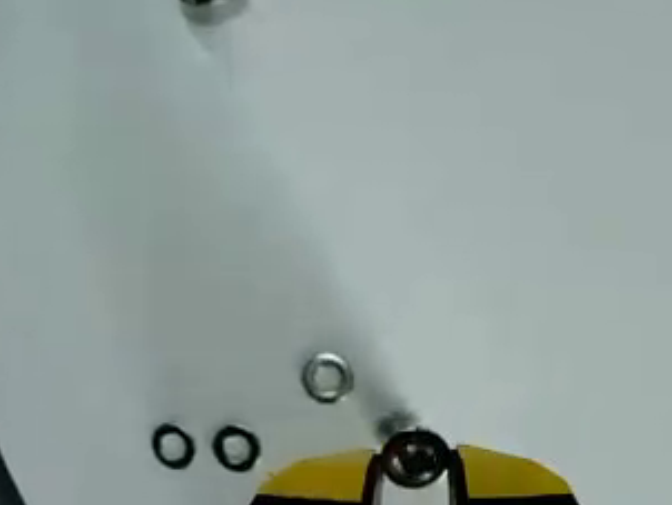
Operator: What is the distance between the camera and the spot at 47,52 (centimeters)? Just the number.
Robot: 22.3
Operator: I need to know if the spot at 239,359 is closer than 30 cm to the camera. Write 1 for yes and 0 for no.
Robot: 1
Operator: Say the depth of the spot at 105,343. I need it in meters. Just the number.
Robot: 0.185
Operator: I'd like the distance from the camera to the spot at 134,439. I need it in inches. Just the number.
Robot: 6.9
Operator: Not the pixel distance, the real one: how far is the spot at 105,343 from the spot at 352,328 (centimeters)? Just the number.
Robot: 10.8
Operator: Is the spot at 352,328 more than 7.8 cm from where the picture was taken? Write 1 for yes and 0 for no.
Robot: 1
